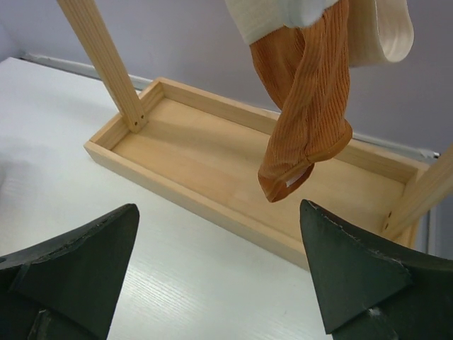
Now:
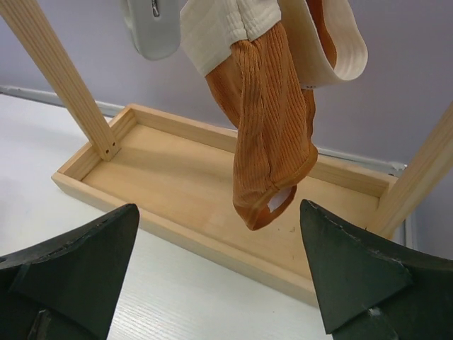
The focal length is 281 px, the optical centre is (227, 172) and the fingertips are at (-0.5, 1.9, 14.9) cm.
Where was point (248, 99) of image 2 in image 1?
[306, 69]
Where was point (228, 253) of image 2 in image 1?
[253, 227]
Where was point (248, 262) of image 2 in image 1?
[272, 236]
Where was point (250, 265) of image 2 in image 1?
[274, 239]
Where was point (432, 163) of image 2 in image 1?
out of view
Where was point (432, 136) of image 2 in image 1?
out of view
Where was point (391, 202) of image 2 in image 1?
[418, 191]
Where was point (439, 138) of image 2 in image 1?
out of view
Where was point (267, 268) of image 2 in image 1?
[290, 243]
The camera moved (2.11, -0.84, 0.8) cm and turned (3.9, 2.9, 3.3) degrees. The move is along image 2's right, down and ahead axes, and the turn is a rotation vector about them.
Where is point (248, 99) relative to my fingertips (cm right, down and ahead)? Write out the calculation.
In image 1: (306, 69)
Lens distortion: small
With the camera's turn undone = (306, 69) rotated by (-3.9, -2.9, -3.3) degrees = (284, 88)
Parallax in x = 284 - 248 = 36 px
Pixels from centre = 284 - 227 = 57 px
Depth = (focal length * move right - pixels from centre * move ahead) / parallax = (281 * 2.11 - 57 * 0.8) / 36 = (592.91 - 45.6) / 36 = 547.31 / 36 = 15.2 cm
Right of the camera = (x - centre x) * depth / focal length = (248 - 227) * 15.2 / 281 = 1.1 cm
Down from the camera = (y - centre y) * depth / focal length = (99 - 172) * 15.2 / 281 = -3.9 cm
From the fingertips = (right, down, depth) - fingertips = (1.1, -3.9, 15.2) - (-0.5, 1.9, 14.9) = (1.6, -5.8, 0.3) cm
Between the fingers? no
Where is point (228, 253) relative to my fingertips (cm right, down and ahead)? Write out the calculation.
In image 1: (253, 227)
Lens distortion: small
With the camera's turn undone = (253, 227) rotated by (-3.9, -2.9, -3.3) degrees = (243, 246)
Parallax in x = 243 - 228 = 15 px
Pixels from centre = 243 - 227 = 16 px
Depth = (focal length * move right - pixels from centre * move ahead) / parallax = (281 * 2.11 - 16 * 0.8) / 15 = (592.91 - 12.8) / 15 = 580.11 / 15 = 38.7 cm
Right of the camera = (x - centre x) * depth / focal length = (228 - 227) * 38.7 / 281 = 0.1 cm
Down from the camera = (y - centre y) * depth / focal length = (253 - 172) * 38.7 / 281 = 11.2 cm
From the fingertips = (right, down, depth) - fingertips = (0.1, 11.2, 38.7) - (-0.5, 1.9, 14.9) = (0.6, 9.3, 23.8) cm
Between the fingers? no
